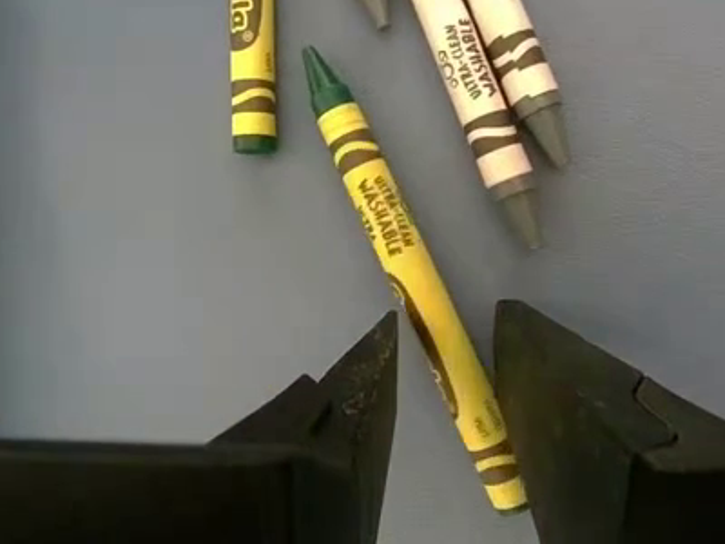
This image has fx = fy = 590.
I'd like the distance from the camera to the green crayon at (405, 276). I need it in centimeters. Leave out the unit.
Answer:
10.9
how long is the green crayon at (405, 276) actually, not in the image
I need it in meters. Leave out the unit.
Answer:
0.096
